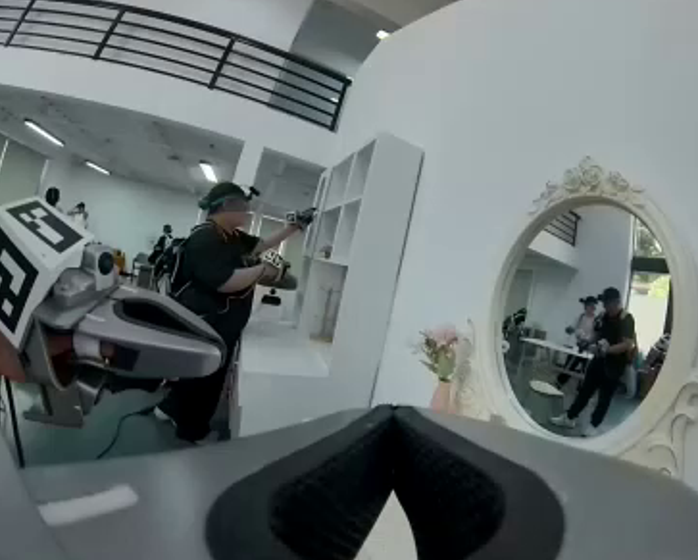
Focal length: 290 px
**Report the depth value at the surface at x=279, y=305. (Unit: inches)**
About 97.2in

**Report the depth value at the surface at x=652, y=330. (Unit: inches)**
About 14.8in

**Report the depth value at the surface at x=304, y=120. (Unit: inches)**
About 121.9in

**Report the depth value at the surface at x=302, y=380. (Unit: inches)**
About 48.0in

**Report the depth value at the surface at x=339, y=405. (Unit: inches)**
About 50.6in

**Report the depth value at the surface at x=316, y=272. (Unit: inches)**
About 75.0in

